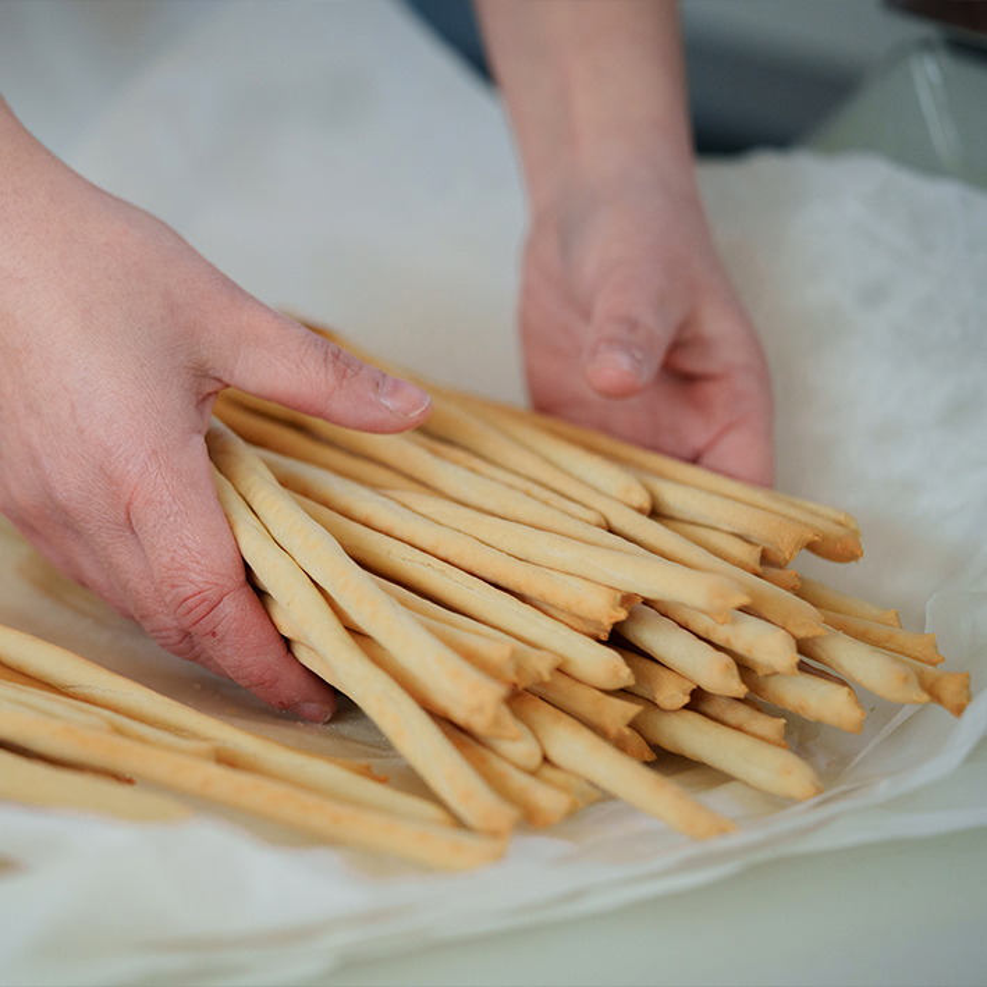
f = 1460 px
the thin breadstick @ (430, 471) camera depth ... 46.6 centimetres
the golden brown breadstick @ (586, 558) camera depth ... 41.1 centimetres
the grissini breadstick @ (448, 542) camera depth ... 43.0 centimetres
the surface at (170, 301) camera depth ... 43.6 centimetres
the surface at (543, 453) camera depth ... 48.6 centimetres
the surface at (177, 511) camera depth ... 42.3 centimetres
